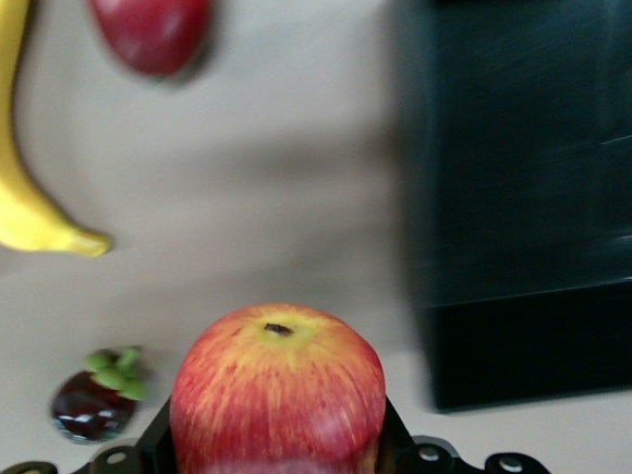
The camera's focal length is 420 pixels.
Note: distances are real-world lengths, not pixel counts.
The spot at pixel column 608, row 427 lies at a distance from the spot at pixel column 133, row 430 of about 434 millimeters.
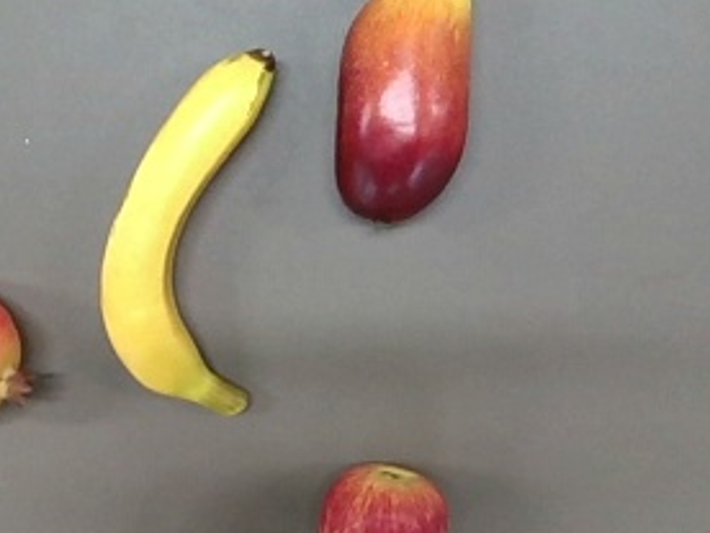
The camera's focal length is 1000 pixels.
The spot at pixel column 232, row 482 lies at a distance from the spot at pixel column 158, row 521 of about 50 millimeters.
